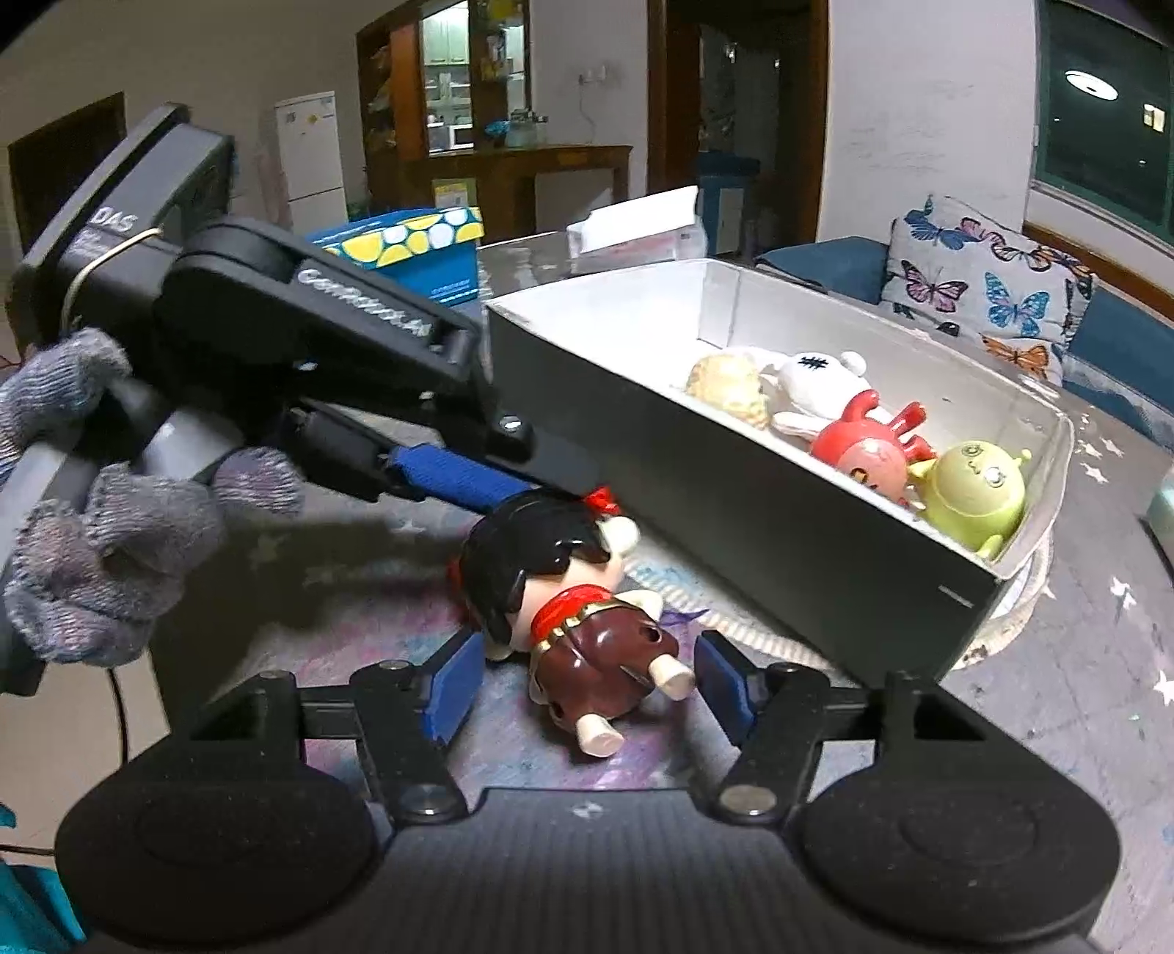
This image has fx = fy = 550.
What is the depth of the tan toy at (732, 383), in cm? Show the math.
Physical size ≈ 4.2 cm
Endpoints: (693, 365), (765, 399)
Apparent size = √((765 - 693)² + (399 - 365)²) = 80 px
Distance = focal length · physical size / apparent size = 550 · 4.2 / 80 = 28.9 cm
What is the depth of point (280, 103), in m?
2.666
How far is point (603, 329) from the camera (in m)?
0.347
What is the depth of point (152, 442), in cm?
11.9
